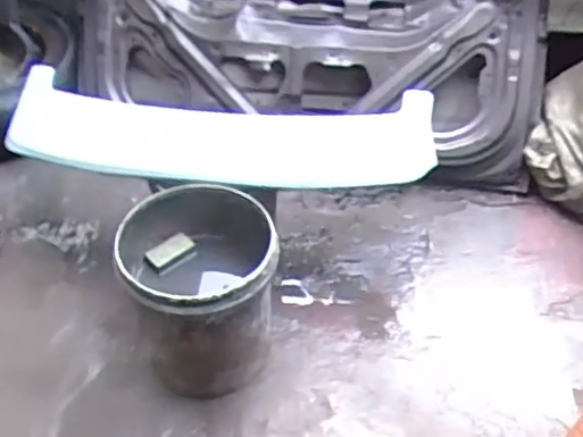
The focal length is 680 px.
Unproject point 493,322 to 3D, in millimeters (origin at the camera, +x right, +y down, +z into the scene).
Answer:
(469, 242, 1565)

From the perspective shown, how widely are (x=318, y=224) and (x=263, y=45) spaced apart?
485mm

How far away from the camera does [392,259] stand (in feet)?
5.467

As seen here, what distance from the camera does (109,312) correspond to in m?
1.592

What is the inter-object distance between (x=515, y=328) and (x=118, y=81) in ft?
3.926

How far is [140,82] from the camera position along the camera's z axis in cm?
182.4

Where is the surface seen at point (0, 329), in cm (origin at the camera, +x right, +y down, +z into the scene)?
(-65.3, 25.0, 153.7)

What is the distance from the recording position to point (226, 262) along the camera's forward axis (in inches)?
59.18

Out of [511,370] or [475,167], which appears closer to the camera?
[511,370]

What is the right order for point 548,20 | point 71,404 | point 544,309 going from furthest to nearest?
1. point 548,20
2. point 544,309
3. point 71,404

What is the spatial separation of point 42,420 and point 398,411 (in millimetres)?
730

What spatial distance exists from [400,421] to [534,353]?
35.6 centimetres

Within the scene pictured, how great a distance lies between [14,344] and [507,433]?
106.9 cm

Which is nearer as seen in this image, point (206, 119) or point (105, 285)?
point (206, 119)

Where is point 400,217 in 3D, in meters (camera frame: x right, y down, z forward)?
(0.281, -0.003, 1.740)

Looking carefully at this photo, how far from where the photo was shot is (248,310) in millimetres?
1256

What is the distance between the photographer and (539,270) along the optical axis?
1.652 meters

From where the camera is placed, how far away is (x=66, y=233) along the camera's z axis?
5.785ft

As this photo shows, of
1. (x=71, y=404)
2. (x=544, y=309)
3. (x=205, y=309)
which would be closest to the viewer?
(x=205, y=309)

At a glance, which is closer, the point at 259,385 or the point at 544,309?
the point at 259,385

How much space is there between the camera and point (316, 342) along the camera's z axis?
1535mm

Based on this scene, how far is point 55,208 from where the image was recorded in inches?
70.98

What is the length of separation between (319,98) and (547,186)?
633mm
